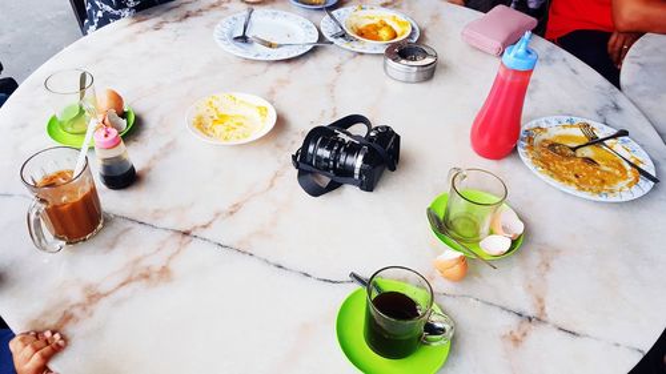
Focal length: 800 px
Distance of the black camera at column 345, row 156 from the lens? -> 1182 millimetres
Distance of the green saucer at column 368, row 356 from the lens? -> 992 millimetres
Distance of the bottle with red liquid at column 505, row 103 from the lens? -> 1197 millimetres
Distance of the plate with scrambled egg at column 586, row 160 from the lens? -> 1256 millimetres
